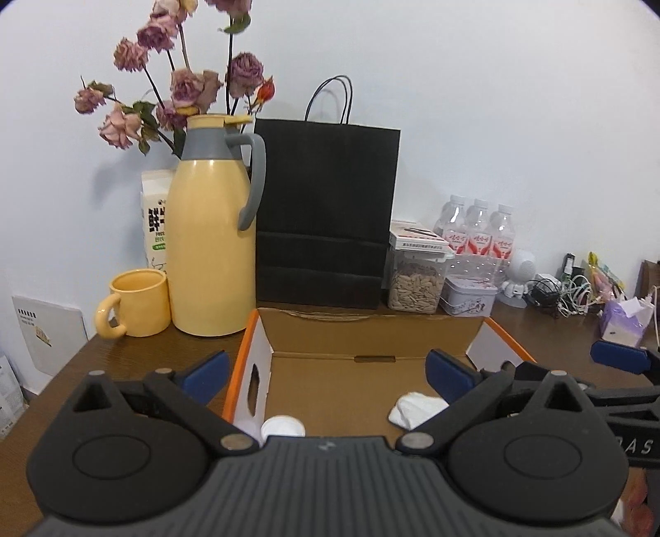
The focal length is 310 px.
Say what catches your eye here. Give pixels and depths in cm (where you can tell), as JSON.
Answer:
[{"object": "purple tissue pack", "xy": [623, 322]}, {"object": "small tin", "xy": [468, 295], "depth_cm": 55.8}, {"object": "open cardboard box", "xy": [371, 326], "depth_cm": 39.6}, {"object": "crumpled white tissue", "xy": [417, 407], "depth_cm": 31.0}, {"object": "black paper bag", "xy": [326, 215], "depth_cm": 52.8}, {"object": "yellow mug", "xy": [136, 303], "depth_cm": 37.9}]

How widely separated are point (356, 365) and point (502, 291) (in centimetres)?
48.6

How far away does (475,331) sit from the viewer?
0.417 meters

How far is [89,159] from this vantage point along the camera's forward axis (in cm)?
55.9

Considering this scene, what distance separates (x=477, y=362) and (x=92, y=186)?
0.903 meters

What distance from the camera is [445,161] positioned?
0.600m

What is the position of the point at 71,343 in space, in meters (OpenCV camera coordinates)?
(-0.828, 0.216, 0.720)

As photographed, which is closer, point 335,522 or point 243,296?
point 335,522

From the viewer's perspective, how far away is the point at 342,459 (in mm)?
54

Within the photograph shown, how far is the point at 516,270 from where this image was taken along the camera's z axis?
0.628 m

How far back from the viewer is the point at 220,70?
51.5cm

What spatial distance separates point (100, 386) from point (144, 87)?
2.392 feet

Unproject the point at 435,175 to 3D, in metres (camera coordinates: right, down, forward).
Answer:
(0.230, -0.215, 0.612)

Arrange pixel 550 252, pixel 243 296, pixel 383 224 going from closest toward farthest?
pixel 243 296
pixel 383 224
pixel 550 252

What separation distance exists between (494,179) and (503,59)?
30.9 centimetres

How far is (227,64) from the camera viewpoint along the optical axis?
511mm

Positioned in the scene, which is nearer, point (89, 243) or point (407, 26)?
point (407, 26)

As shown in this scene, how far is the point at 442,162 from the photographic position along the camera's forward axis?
601 mm
